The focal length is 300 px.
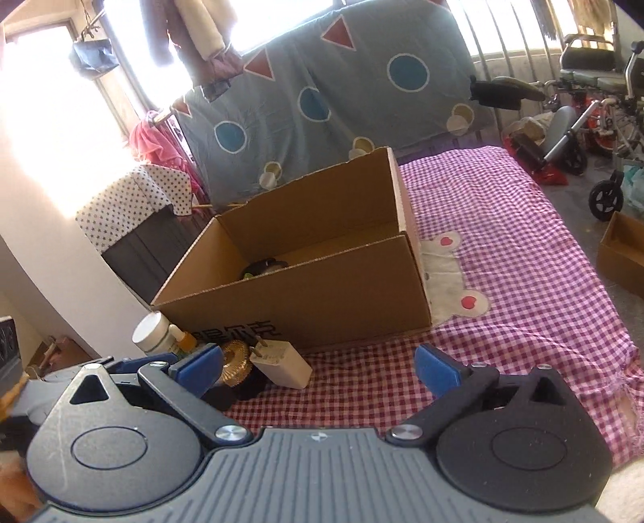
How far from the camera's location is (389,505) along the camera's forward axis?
0.125 feet

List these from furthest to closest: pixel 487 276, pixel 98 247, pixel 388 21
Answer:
pixel 388 21, pixel 98 247, pixel 487 276

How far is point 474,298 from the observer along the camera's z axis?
26.0 centimetres

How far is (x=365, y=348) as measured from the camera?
278 mm

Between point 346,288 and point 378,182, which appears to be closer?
point 346,288

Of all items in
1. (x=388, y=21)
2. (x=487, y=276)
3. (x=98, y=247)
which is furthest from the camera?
(x=388, y=21)

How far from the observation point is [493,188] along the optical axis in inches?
14.54

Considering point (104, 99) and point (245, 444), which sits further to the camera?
point (104, 99)

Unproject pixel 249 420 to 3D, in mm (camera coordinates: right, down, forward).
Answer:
(-69, 145, 267)

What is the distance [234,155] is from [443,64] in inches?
49.44

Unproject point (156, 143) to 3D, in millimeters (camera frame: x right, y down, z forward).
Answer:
(-1032, -828, 1569)

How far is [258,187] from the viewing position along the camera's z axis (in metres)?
1.739

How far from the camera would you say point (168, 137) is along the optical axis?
1.621 m

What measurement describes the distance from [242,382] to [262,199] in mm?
268

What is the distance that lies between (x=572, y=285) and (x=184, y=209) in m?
1.504

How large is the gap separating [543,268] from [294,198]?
0.334m

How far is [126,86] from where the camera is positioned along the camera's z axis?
5.011 feet

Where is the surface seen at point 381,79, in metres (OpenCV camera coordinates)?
(0.303, -0.946, 1.219)

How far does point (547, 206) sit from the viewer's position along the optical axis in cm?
29.3

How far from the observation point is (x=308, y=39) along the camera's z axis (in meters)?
1.138

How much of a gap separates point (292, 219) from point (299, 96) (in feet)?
4.022

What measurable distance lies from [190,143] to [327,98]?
2.872ft
